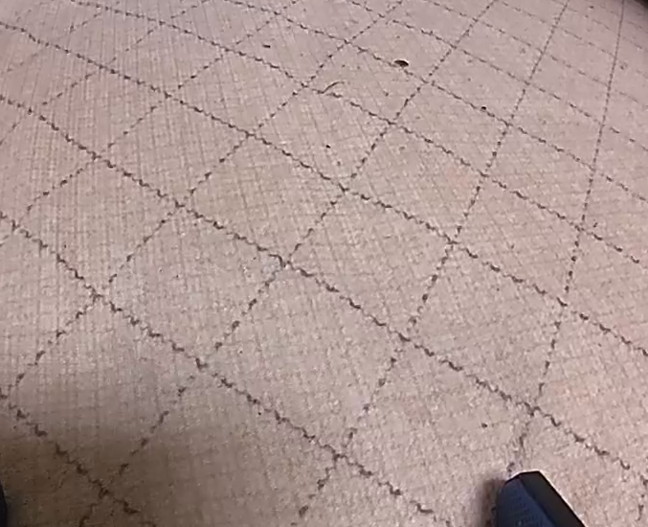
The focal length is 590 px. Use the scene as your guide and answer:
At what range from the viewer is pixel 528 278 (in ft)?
0.491

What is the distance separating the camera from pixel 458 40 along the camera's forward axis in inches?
9.18

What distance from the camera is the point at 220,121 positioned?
17.8 centimetres

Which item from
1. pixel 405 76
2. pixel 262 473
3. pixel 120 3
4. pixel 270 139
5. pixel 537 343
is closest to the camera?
pixel 262 473

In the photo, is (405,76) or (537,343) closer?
(537,343)

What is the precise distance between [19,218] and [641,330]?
6.78 inches

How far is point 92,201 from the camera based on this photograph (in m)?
0.150

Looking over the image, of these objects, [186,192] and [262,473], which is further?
[186,192]

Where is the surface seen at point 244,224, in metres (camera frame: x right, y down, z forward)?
(-0.020, -0.010, 0.150)

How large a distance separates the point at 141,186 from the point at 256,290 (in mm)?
48

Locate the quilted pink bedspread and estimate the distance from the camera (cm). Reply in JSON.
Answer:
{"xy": [263, 220], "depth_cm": 15.2}

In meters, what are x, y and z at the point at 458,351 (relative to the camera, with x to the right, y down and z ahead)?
(0.031, 0.020, 0.132)

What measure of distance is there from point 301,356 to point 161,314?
33 millimetres

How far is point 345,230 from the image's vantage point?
0.501 feet

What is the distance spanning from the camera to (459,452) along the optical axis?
4.54 inches

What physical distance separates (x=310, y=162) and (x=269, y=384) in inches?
2.87

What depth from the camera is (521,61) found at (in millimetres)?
231

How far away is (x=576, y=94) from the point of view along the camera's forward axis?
0.221m
